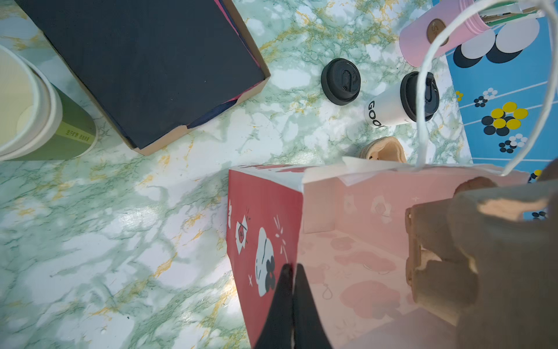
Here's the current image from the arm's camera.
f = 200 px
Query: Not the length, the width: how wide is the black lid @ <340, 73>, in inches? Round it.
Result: 3 in
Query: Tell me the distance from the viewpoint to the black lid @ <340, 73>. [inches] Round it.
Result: 16 in
